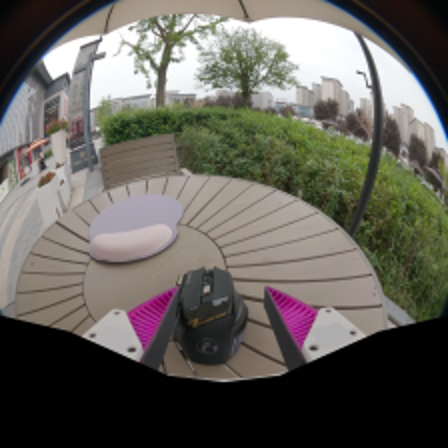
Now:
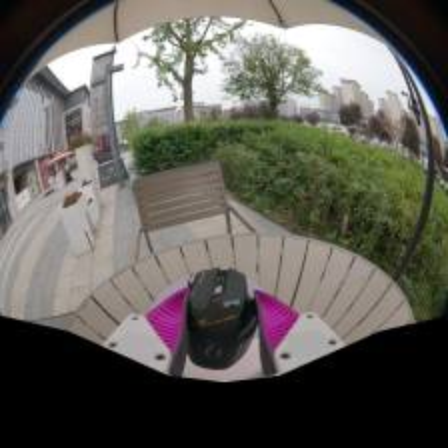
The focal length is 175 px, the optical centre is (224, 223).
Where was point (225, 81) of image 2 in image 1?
[199, 69]
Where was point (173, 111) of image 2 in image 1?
[146, 98]
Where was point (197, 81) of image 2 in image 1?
[172, 69]
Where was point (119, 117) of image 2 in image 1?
[94, 104]
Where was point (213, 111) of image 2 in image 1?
[186, 99]
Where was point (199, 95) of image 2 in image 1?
[173, 83]
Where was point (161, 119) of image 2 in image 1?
[134, 106]
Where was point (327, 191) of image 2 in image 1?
[281, 168]
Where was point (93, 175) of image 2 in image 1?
[65, 158]
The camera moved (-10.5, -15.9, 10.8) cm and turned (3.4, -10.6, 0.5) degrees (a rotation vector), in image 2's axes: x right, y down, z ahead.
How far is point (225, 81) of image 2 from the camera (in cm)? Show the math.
In image 1: (199, 69)
Lens distortion: too large to triangulate
Depth by eye ~ 395.0 cm
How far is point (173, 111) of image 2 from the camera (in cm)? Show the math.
In image 1: (146, 98)
Lens distortion: too large to triangulate
Depth by eye ~ 401.6 cm
